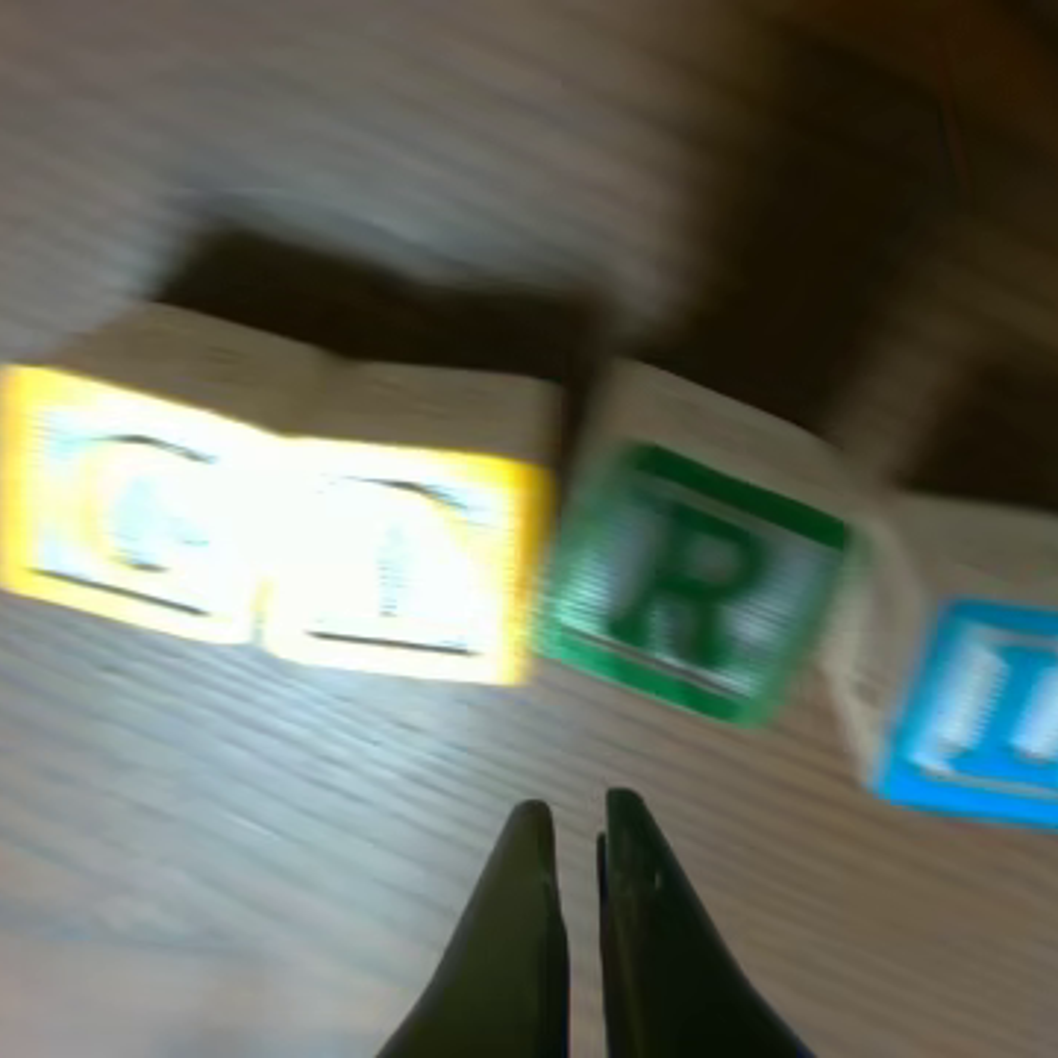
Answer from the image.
To grasp the green block at <695, 571>, the gripper must open about 1.2 inches.
To fit around the yellow block at <401, 598>, the fingers should spread 1.1 inches.
